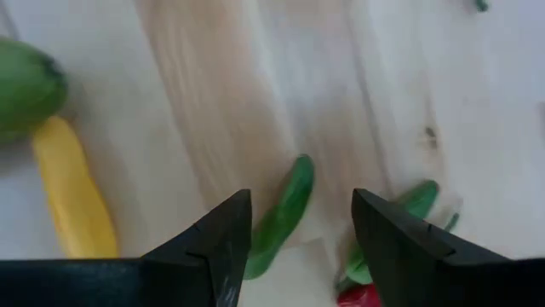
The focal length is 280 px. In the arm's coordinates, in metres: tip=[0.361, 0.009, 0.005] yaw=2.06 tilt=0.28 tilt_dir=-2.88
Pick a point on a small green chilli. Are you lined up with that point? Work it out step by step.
Small green chilli: pixel (283, 213)
Spot straight below the gripper: (301, 198)
Gap right in the image ≈ -0.008 m
Gap up in the image ≈ -0.006 m
Image right, in the arm's axes = (cos(yaw), sin(yaw)) = (cos(2.06), sin(2.06)) = (-0.470, 0.883)
Image up, in the arm's axes = (-sin(yaw), cos(yaw)) = (-0.883, -0.470)
Move = gap right · image right + gap up · image up = -0.008 · (-0.470, 0.883) + (-0.006) · (-0.883, -0.470) = (0.009, -0.004) m
Goal = tip + move = (0.361, 0.009) + (0.009, -0.004) = (0.370, 0.005) m
Distance to move = √(0.009² + (-0.004)²) = 0.010 m
Lined up (within 0.02 m)? 0.010 < 0.02, so yes
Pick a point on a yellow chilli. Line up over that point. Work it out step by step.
Yellow chilli: pixel (71, 197)
Spot straight below the gripper: (301, 198)
Gap right in the image ≈ -0.086 m
Gap up in the image ≈ 0.004 m
Image right, in the arm's axes = (cos(yaw), sin(yaw)) = (cos(2.06), sin(2.06)) = (-0.470, 0.883)
Image up, in the arm's axes = (-sin(yaw), cos(yaw)) = (-0.883, -0.470)
Move = gap right · image right + gap up · image up = -0.086 · (-0.470, 0.883) + 0.004 · (-0.883, -0.470) = (0.037, -0.078) m
Goal = tip + move = (0.361, 0.009) + (0.037, -0.078) = (0.398, -0.069) m
Distance to move = √(0.037² + (-0.078)²) = 0.086 m
Lined up before the move (within 0.02 m)? 0.086 ≥ 0.02, so no
